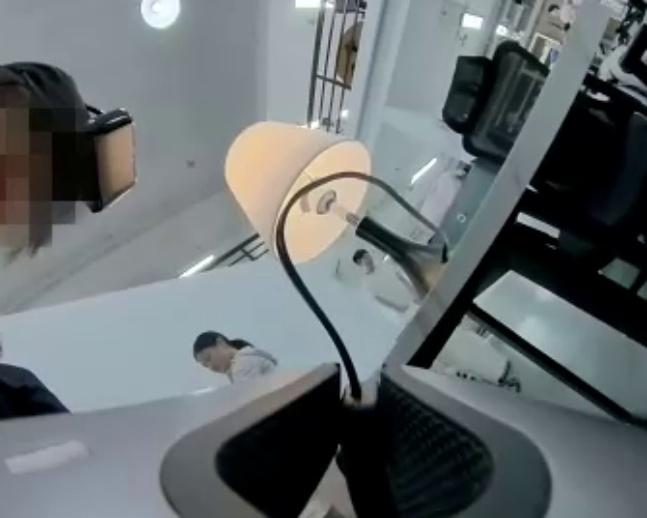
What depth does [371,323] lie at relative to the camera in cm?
235.9

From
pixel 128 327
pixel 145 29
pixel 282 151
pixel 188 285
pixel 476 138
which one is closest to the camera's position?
pixel 282 151

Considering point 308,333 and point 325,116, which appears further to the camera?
point 325,116

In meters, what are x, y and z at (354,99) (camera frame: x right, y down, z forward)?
(0.342, -1.969, 3.281)

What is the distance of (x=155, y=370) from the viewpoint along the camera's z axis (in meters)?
1.909

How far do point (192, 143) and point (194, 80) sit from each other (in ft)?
3.774

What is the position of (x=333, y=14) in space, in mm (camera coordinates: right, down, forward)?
(22, -3103, 3004)

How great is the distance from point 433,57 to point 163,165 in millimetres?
4753

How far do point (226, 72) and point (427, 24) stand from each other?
3.264m

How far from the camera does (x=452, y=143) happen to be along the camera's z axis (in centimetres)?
276.1

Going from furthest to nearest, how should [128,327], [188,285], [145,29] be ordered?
[145,29] → [188,285] → [128,327]

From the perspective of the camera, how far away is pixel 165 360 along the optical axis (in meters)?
1.973

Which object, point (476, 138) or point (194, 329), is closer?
point (476, 138)

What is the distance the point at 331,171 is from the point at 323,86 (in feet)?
13.371

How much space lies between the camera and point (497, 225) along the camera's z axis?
134 millimetres

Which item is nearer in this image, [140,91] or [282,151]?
[282,151]

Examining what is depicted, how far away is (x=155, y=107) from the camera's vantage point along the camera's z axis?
13.151 ft

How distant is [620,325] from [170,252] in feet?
22.406

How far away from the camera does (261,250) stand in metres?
5.056

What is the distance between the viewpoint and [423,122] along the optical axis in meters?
2.879

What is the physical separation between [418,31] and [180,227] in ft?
17.990

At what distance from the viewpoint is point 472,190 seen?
1.882 ft

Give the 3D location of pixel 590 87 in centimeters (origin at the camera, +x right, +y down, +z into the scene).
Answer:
(70.4, -44.9, 50.4)
